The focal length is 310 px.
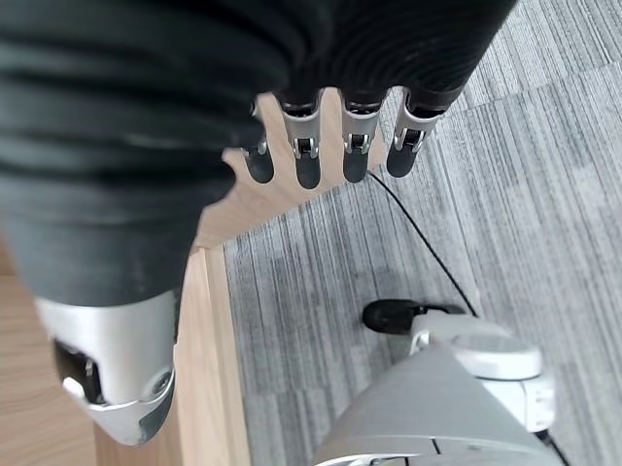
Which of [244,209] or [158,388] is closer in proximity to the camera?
[158,388]

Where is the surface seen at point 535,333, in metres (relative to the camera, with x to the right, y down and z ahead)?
(0.400, 0.142, 0.510)

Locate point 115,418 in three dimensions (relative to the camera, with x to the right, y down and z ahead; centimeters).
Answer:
(-5.1, 4.9, 8.7)

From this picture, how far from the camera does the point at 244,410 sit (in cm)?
64.6

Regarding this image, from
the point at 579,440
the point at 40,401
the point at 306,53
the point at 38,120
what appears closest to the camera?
the point at 38,120

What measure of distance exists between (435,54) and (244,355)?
0.671 metres

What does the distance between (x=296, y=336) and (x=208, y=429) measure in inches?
9.48

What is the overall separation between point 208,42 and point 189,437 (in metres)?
0.710

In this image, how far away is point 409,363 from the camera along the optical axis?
198mm

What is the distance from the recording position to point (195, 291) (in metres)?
0.643

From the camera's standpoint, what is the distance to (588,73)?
53.7 cm

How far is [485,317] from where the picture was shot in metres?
0.534

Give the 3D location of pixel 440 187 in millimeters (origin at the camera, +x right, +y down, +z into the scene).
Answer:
(279, -117, 587)

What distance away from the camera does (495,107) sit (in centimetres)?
57.8

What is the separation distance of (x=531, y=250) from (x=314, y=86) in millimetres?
602

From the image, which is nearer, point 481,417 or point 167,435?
point 481,417

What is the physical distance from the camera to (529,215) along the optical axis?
0.536 meters

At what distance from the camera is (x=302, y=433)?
0.602m

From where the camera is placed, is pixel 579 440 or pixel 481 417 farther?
pixel 579 440

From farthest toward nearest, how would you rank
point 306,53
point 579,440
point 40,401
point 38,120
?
1. point 40,401
2. point 579,440
3. point 306,53
4. point 38,120

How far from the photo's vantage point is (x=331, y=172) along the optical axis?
1.770 ft

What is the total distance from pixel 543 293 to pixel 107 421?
2.085ft

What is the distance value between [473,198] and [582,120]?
8.79 inches
